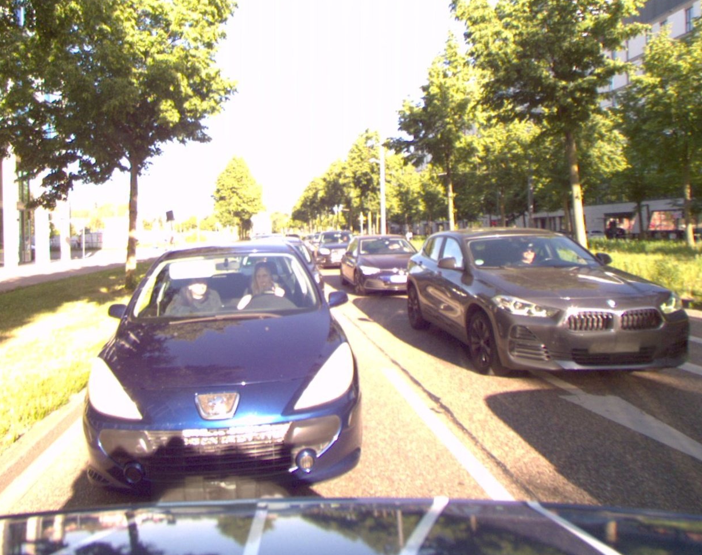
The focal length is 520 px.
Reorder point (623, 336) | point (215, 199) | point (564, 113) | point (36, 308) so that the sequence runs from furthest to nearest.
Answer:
point (215, 199) → point (564, 113) → point (36, 308) → point (623, 336)

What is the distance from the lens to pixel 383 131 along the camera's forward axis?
44073 millimetres

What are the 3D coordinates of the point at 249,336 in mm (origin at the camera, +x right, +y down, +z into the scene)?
(-756, 418, 3736)

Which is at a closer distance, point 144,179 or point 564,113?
point 144,179

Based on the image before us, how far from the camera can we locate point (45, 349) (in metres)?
7.03

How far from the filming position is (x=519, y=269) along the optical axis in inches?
287

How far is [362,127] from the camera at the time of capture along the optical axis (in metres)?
44.2

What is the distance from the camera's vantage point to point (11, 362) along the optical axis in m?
6.24

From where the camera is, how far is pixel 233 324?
15.2 feet

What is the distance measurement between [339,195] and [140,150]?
43.8m

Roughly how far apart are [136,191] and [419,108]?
15398 mm

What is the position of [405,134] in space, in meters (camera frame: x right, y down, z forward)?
(2.51, -7.12, 26.11)

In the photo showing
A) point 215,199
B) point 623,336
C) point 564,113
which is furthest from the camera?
point 215,199

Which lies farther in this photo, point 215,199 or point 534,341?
point 215,199

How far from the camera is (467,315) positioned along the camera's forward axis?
5.98m

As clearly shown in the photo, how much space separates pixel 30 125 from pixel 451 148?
1746cm

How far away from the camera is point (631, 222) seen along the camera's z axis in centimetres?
7074

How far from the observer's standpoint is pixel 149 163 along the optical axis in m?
16.6

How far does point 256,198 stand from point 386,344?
45.6 metres

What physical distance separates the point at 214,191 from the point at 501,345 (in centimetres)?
4907

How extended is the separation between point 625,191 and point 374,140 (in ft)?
69.8

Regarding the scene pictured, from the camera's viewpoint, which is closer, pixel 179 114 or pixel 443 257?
pixel 443 257

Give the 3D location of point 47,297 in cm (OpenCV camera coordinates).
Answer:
(-846, 57, 1340)
